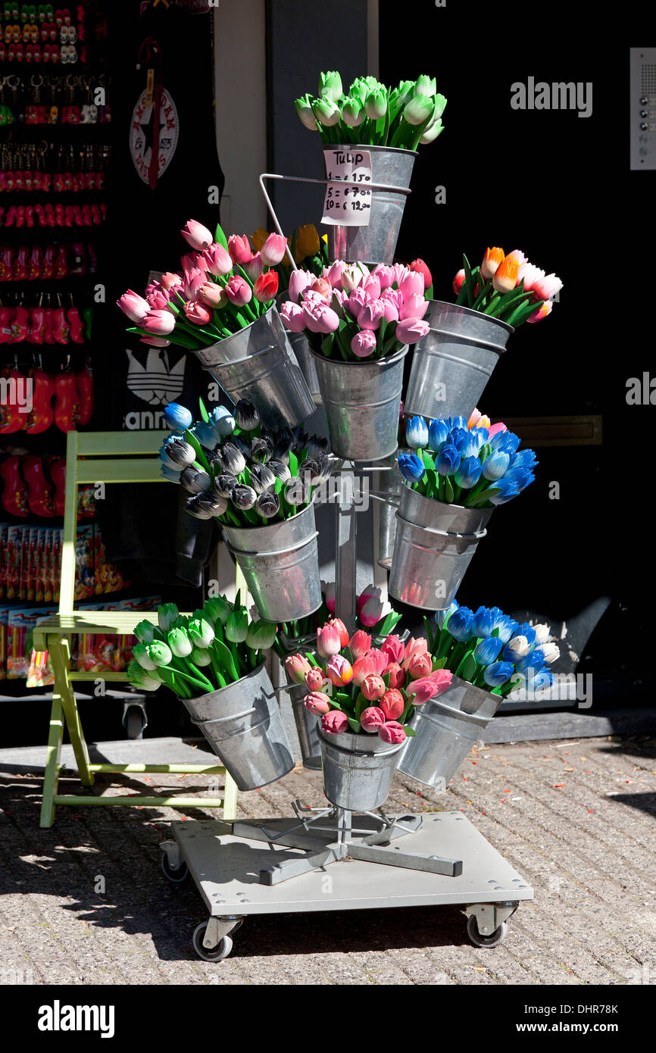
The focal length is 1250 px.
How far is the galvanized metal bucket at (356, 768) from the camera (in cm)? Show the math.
Edges: (319, 743), (406, 743)
Physical span ≈ 22.7 cm
Apparent span = 406 - 319 = 87 px
Depth = focal length · physical span / apparent span = 1250 · 22.7 / 87 = 326.1 cm
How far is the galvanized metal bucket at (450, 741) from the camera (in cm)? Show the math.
Edges: (474, 685), (412, 779)
Physical span ≈ 30.9 cm
Apparent span = √((474 - 412)² + (779 - 685)²) = 113 px
Depth = focal length · physical span / apparent span = 1250 · 30.9 / 113 = 341.8 cm
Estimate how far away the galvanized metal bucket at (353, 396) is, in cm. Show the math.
Edges: (359, 361), (359, 461)
Physical span ≈ 25.2 cm
Apparent span = 461 - 361 = 100 px
Depth = focal length · physical span / apparent span = 1250 · 25.2 / 100 = 315.0 cm
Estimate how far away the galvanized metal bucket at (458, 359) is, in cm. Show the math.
Edges: (469, 308), (432, 418)
Physical span ≈ 30.6 cm
Apparent span = √((469 - 432)² + (418 - 308)²) = 116 px
Depth = focal length · physical span / apparent span = 1250 · 30.6 / 116 = 329.7 cm
